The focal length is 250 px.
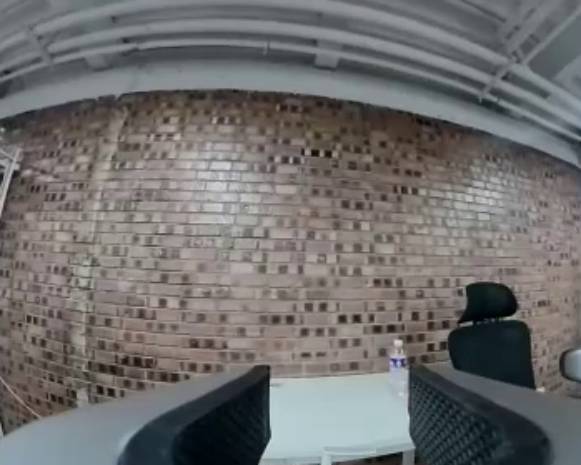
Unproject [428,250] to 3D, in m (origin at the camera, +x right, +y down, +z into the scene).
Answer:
(0.766, 0.095, 1.255)

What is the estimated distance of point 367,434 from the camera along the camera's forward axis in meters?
0.560

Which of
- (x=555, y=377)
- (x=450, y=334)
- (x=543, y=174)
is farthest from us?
(x=543, y=174)

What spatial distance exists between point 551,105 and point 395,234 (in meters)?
1.668

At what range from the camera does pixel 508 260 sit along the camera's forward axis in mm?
1254

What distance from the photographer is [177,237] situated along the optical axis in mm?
1237

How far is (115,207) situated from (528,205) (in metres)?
2.700

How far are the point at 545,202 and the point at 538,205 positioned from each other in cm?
12.1

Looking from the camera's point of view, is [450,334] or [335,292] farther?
[335,292]

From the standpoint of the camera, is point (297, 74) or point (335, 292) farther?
point (297, 74)

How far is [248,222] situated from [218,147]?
0.464 m

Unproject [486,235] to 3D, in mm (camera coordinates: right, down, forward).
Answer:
(1236, 2, 1291)

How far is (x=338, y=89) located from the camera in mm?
1496

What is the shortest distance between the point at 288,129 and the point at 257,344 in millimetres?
1157

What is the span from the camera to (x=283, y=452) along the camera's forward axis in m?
0.507

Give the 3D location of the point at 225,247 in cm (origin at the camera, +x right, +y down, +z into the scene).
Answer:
(-31.8, 7.1, 123.3)

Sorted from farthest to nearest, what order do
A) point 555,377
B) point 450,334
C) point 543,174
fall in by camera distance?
point 543,174
point 555,377
point 450,334

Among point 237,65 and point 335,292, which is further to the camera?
point 237,65

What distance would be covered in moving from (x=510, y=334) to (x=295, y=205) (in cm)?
121.3

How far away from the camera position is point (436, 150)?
1.425 m

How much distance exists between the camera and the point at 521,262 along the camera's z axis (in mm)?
1253

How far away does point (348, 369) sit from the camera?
1095 millimetres

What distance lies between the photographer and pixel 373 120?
1.450 meters
